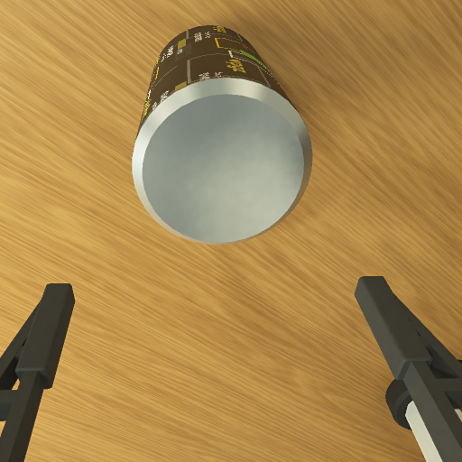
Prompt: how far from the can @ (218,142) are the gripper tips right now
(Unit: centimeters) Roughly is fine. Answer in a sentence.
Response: The gap from the gripper tips to the can @ (218,142) is around 5 centimeters.

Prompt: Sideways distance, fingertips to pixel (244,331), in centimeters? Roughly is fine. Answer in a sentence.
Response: The horizontal offset in the image from the tool tip to pixel (244,331) is 4 centimeters right.

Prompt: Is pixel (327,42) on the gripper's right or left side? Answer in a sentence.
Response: The lateral correction needed for pixel (327,42) is to the right.

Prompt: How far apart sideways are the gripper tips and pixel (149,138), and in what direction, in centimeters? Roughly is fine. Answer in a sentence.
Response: The lateral offset of pixel (149,138) from the gripper fingertips is 2 centimeters left.

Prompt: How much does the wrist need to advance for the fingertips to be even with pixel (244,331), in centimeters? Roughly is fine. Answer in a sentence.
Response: For the fingertips to be even with pixel (244,331), the arm must advance 15 centimeters.

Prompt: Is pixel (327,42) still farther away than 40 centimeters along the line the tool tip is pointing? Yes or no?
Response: no

